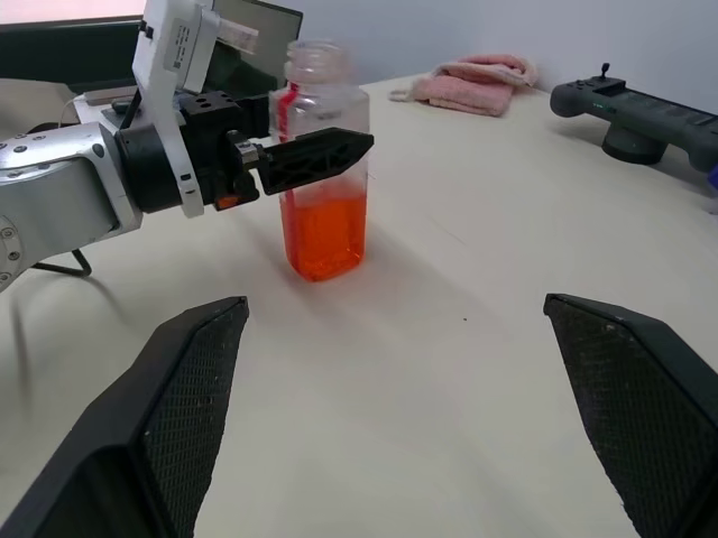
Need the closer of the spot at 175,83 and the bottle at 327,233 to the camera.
the spot at 175,83
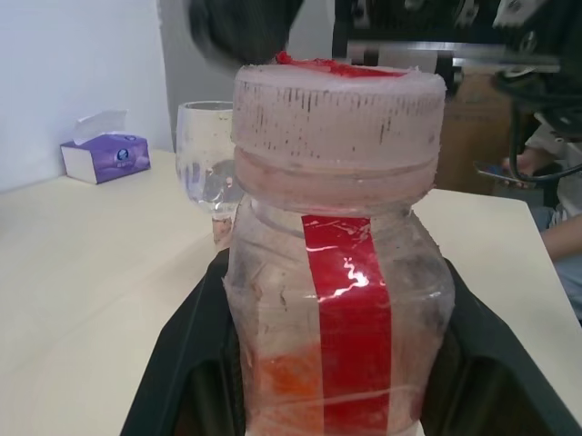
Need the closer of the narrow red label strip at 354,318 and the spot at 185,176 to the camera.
the narrow red label strip at 354,318
